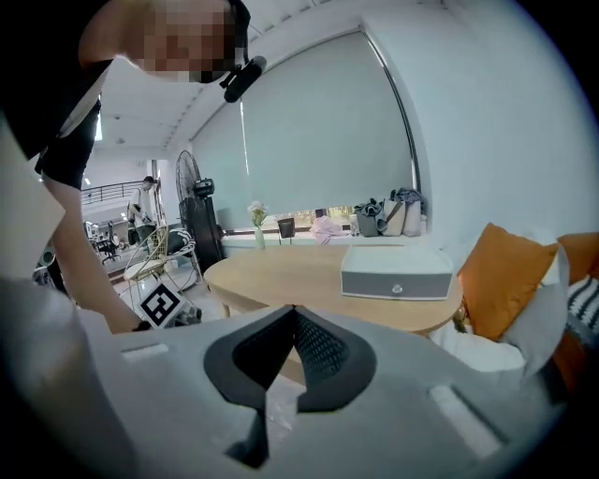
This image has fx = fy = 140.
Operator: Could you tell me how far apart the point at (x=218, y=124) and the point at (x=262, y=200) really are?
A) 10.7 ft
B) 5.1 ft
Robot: B) 5.1 ft
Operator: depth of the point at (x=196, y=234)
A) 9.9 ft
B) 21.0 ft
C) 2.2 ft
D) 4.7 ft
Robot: D) 4.7 ft
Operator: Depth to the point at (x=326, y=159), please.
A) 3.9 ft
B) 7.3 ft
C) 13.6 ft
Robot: A) 3.9 ft
